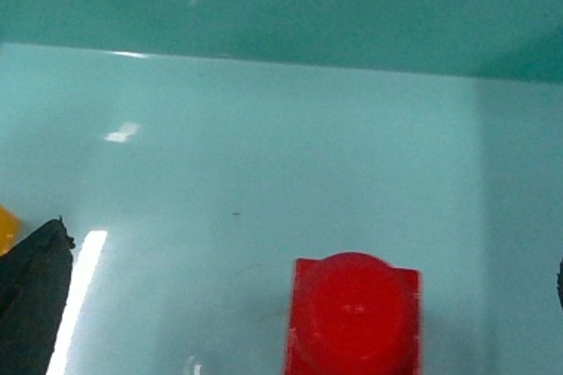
Q: Could you estimate how far the small glossy red plastic block is from the fingertips of the gripper?
A. 4.7 cm B. 3.2 cm
A: B
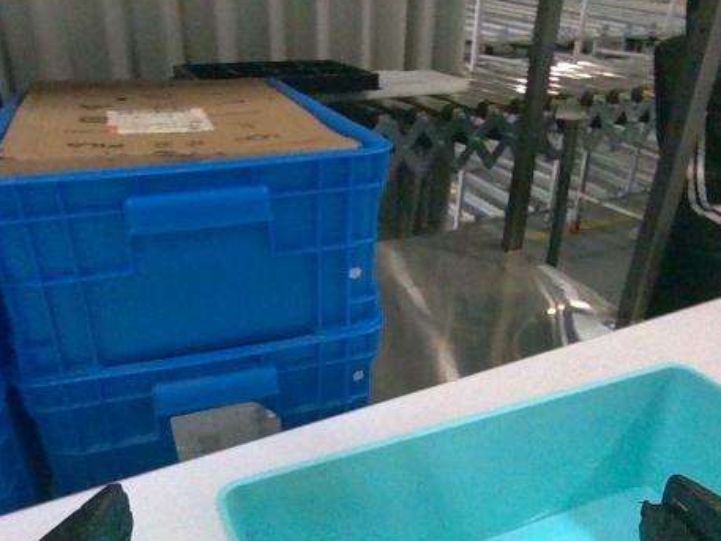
Q: Could you estimate how far the blue box @ [174, 261] is from the fingertips of the gripper?
A. 42.4 cm B. 20.2 cm
A: A
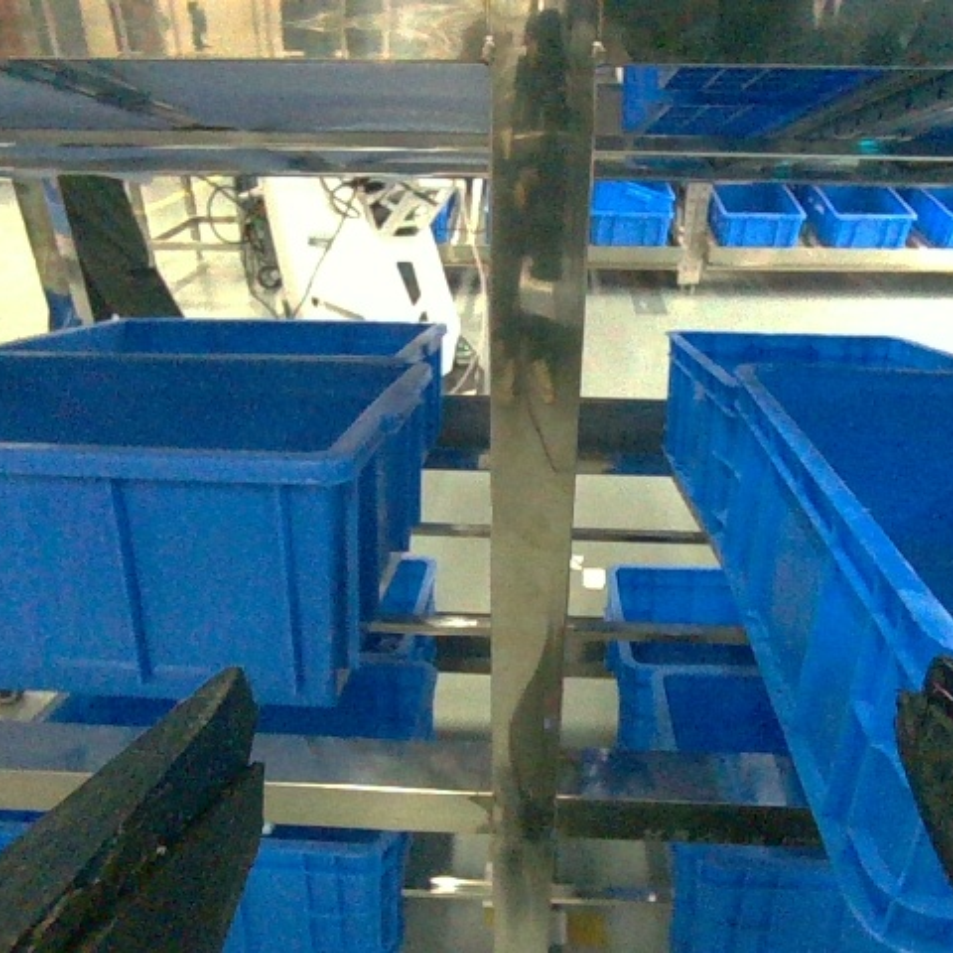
Q: Could you estimate how far the blue box @ [96, 525] is from the fingertips of the gripper?
A. 45.0 cm B. 29.1 cm
A: A
